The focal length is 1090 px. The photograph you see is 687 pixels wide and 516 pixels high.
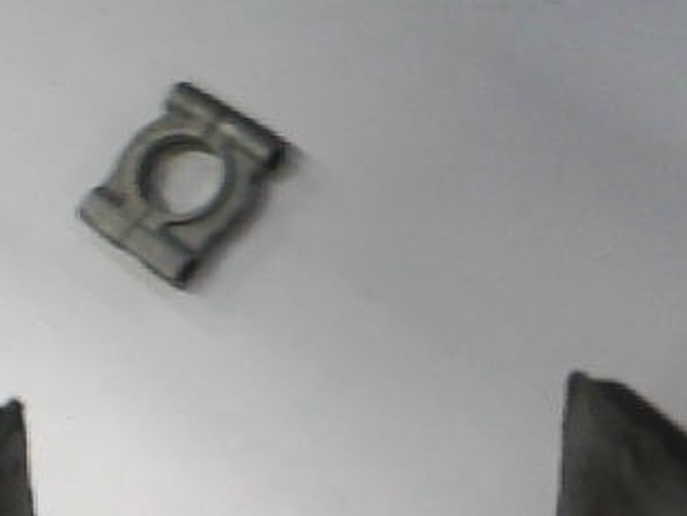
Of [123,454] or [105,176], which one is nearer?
[123,454]

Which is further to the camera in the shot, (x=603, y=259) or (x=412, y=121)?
(x=412, y=121)

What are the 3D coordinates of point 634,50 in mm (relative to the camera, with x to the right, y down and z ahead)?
(83, -59, 316)

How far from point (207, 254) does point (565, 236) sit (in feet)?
0.325

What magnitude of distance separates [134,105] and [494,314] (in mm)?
126

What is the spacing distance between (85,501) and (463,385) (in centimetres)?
10.4

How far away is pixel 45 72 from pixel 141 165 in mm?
55

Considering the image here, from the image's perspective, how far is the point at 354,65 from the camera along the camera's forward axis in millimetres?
326

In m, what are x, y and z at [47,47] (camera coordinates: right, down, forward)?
(-0.095, -0.067, 0.343)

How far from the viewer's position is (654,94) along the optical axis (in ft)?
1.019

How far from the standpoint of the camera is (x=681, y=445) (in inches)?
3.94

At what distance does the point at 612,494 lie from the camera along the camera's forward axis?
0.337ft

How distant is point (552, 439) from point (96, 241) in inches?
5.44

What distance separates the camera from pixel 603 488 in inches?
4.11

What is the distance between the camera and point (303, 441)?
0.956 ft

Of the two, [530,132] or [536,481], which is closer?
[536,481]

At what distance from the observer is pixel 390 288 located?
30.2 cm

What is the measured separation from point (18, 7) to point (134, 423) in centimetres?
14.6

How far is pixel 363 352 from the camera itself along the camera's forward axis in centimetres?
29.7

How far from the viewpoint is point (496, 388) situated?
290 millimetres

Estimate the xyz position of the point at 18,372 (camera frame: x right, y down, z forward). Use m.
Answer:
(-0.092, 0.032, 0.308)
